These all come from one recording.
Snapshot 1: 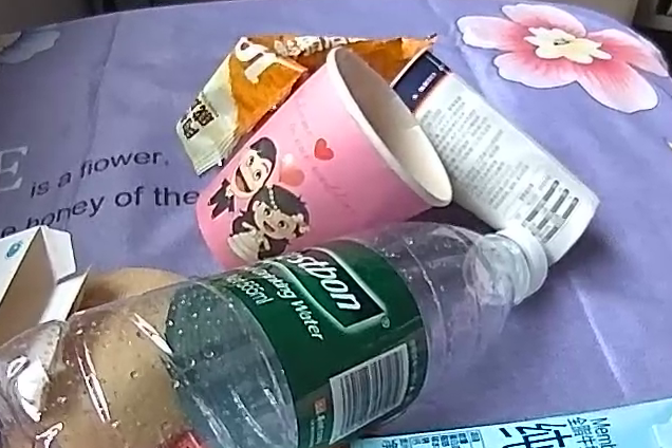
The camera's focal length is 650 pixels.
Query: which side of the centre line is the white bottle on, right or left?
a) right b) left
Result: a
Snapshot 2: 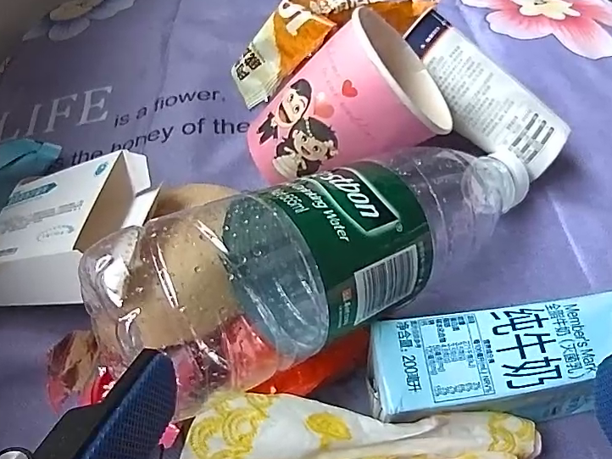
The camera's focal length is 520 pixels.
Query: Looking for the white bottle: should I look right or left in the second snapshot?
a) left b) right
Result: b
